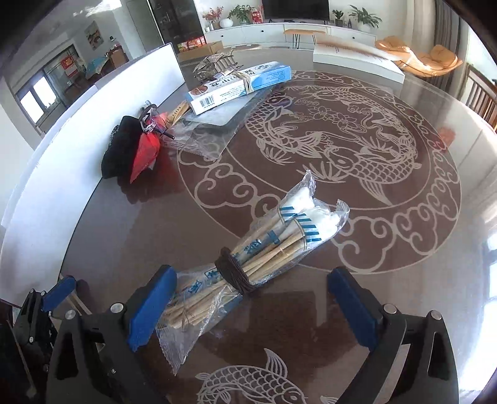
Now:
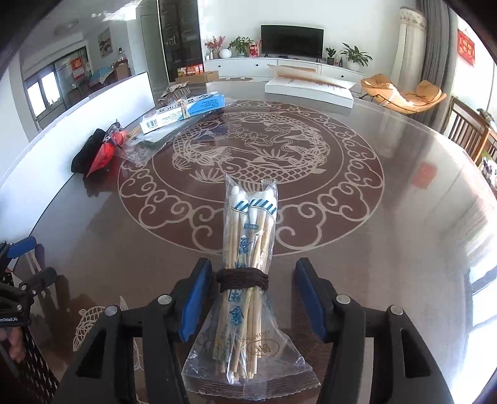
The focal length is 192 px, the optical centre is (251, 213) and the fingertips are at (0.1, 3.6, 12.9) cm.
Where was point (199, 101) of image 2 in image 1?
[264, 73]
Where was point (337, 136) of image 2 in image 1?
[412, 121]
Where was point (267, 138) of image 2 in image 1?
[357, 121]
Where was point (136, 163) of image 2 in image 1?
[203, 155]
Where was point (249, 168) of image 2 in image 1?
[361, 162]
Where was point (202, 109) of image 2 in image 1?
[267, 82]
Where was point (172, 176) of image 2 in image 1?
[273, 173]
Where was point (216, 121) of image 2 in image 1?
[285, 97]
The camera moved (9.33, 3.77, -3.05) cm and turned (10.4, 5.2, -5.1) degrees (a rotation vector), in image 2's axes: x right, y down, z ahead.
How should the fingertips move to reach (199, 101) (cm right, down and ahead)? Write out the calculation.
Same point in image 1: (264, 73)
Lens distortion: too large to triangulate
Estimated depth ≈ 26.1 cm
Right of the camera ≈ -8.2 cm
Down from the camera ≈ -17.8 cm
Offset = (right, down, depth) - fingertips = (-8.2, -17.8, 26.1) - (0.1, 3.6, 12.9) = (-8.3, -21.4, 13.2) cm
Is that point where the fingertips would close? no
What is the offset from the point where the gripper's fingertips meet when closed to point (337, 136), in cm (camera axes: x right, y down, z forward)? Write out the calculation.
Same point in image 1: (412, 121)
Lens distortion: too large to triangulate
Estimated depth ≈ 24.4 cm
Right of the camera ≈ 12.7 cm
Down from the camera ≈ -11.2 cm
Offset = (right, down, depth) - fingertips = (12.7, -11.2, 24.4) - (0.1, 3.6, 12.9) = (12.6, -14.8, 11.5) cm
Is that point where the fingertips would close? no
